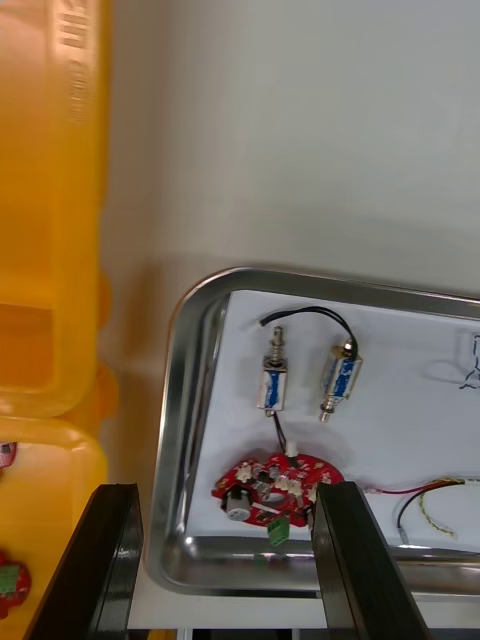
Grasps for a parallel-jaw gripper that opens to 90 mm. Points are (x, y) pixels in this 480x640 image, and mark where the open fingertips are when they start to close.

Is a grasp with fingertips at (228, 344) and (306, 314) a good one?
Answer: No

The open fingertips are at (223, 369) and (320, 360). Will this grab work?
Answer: Yes

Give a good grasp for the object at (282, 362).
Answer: [[241, 361], [303, 366]]

